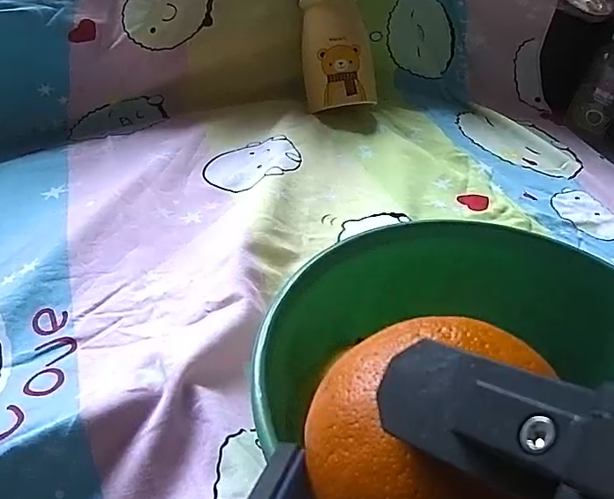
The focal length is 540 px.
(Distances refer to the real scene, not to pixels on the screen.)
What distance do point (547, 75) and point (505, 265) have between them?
1.714 feet

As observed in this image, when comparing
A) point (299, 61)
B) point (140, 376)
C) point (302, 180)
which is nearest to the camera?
point (140, 376)

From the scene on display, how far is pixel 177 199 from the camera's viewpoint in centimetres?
37.6

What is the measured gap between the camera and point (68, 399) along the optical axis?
222mm

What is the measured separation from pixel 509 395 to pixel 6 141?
0.510 meters

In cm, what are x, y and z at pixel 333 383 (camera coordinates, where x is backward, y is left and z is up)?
(-10.7, -0.5, -2.7)

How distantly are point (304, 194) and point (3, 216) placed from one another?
0.755 ft

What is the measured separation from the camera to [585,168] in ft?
1.781

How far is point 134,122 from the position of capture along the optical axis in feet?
1.576

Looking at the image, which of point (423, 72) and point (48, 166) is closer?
point (48, 166)

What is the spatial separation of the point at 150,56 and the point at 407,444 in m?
0.469

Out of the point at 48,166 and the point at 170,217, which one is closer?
the point at 170,217

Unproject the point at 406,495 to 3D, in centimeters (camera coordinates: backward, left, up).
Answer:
(-8.5, -1.6, -4.2)

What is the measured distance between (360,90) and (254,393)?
1.241 ft

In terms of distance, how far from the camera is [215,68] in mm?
500

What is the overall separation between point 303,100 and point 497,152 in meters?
0.201

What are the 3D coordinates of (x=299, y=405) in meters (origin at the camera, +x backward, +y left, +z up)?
(-0.202, 0.004, -0.059)

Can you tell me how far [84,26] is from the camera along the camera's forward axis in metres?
0.443

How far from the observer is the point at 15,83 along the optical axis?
43.7 centimetres

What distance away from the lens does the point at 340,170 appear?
1.394 feet

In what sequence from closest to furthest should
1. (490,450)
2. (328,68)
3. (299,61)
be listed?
1. (490,450)
2. (328,68)
3. (299,61)

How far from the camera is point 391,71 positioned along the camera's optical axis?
1.901 feet

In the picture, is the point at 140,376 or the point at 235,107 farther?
the point at 235,107
